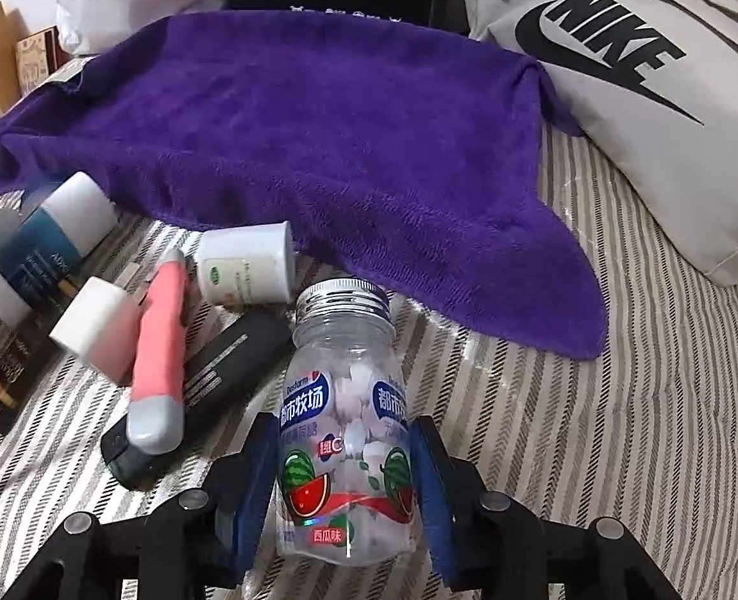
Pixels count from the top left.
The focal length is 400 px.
What's the spatial distance between point 570,142 and point 184,199 (cm)? Roughly is fine. Return JSON.

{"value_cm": 24}

Please report the distance between the lens and point 184,199. Measure in cm. Roughly is fine. Return JSON.

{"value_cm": 15}

Which sits in front relative to the camera, point 302,181 or point 484,56? Return JSON.

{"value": "point 302,181"}

